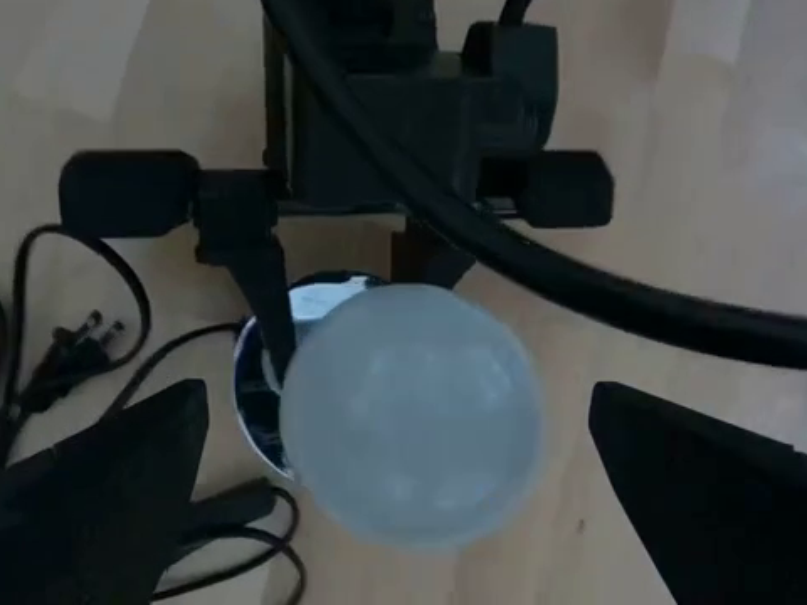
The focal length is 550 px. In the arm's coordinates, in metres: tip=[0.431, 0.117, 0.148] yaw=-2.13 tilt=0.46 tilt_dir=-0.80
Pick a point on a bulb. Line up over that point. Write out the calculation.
Bulb: pixel (409, 412)
Going straight down, the gripper lands at: (385, 393)
Error right in the picture ≈ 0.005 m
Error up in the picture ≈ -0.004 m
Picture right, in the arm's axes = (cos(yaw), sin(yaw)) = (cos(-2.13), sin(-2.13)) = (-0.531, -0.848)
Picture up, in the arm's axes = (-sin(yaw), cos(yaw)) = (0.848, -0.531)
Move = error right * picture right + error up * picture up = 0.005 * (-0.531, -0.848) + (-0.004) * (0.848, -0.531) = (-0.006, -0.002) m
Goal = tip + move = (0.431, 0.117) + (-0.006, -0.002) = (0.425, 0.115) m
Distance to move = sqrt((-0.006)^2 + (-0.002)^2) = 0.006 m
Already lined up (within 0.02 m)? 0.006 < 0.02, so yes
